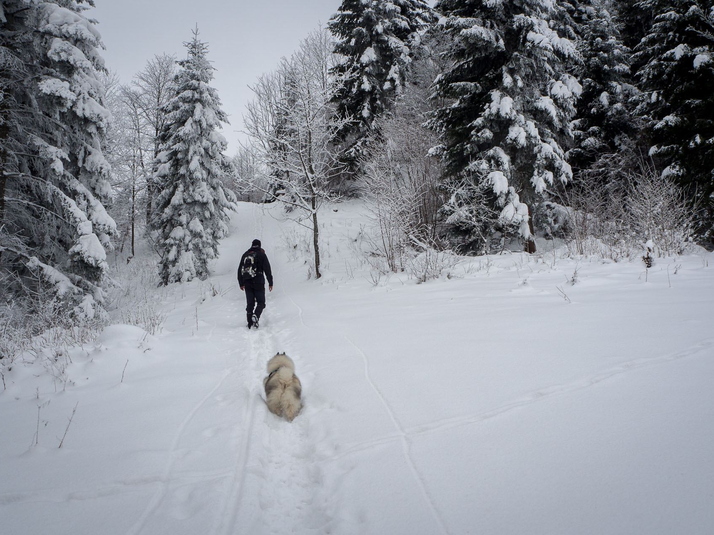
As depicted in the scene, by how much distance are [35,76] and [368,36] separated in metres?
16.5

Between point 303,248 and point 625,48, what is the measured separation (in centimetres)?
1979

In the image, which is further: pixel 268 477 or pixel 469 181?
pixel 469 181

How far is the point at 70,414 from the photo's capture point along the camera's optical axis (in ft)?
10.2

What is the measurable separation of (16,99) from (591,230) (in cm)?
1675

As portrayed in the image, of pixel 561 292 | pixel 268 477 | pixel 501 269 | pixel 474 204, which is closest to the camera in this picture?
pixel 268 477

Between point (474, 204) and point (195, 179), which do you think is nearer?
point (474, 204)

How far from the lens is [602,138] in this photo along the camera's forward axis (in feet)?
59.0

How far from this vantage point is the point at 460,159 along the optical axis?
1254 cm

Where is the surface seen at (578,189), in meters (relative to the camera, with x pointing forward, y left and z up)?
(15.13, -10.00, 3.54)

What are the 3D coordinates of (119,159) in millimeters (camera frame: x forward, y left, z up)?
(21344, 14663, 6692)

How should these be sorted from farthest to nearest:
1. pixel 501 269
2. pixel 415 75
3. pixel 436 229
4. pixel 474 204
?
pixel 415 75 > pixel 436 229 > pixel 474 204 > pixel 501 269

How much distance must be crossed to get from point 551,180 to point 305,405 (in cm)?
1169

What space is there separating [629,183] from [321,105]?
10540 mm

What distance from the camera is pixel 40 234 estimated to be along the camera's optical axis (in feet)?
32.4

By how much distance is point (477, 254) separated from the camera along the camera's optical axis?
12276 millimetres

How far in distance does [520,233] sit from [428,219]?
4.57 m

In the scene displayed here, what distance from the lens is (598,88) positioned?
58.5 feet

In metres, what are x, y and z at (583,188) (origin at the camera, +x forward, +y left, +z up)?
(16.41, -11.10, 3.88)

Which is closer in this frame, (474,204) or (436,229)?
(474,204)

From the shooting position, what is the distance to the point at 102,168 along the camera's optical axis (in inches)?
412

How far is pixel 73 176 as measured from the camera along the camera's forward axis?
10.2 metres

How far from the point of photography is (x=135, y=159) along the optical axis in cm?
2327
